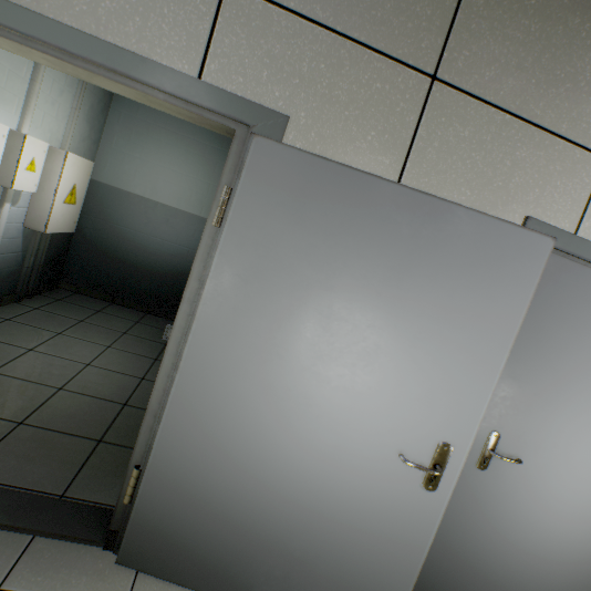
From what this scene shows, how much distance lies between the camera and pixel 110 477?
7.18 ft

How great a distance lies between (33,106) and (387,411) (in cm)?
397

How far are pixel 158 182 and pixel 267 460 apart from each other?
4.46 meters

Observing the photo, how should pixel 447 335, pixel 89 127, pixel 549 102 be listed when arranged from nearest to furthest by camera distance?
pixel 447 335 < pixel 549 102 < pixel 89 127

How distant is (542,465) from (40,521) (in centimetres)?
262

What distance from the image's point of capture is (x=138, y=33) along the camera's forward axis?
1383 millimetres

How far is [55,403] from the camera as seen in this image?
2657 mm

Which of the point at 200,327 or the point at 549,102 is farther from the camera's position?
the point at 549,102

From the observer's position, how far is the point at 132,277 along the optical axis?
5.14 metres

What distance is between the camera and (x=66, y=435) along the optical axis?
2393 mm

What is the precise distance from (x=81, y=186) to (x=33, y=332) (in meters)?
1.79

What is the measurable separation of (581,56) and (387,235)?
135 cm

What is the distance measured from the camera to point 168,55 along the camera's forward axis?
4.63 ft

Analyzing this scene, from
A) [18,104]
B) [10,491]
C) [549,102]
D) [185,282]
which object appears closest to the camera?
[549,102]

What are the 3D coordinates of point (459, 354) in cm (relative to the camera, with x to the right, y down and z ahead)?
(70, 25, 152)

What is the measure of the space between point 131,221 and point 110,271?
78 cm

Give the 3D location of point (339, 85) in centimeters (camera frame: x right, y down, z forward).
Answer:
(19, -93, 152)

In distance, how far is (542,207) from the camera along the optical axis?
1764mm

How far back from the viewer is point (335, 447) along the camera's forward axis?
1.59 meters

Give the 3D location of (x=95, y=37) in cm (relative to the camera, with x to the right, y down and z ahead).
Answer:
(-79, -102, 134)

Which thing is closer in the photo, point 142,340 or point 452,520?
point 452,520

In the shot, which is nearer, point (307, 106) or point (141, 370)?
point (307, 106)

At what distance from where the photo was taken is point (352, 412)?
1.57 metres
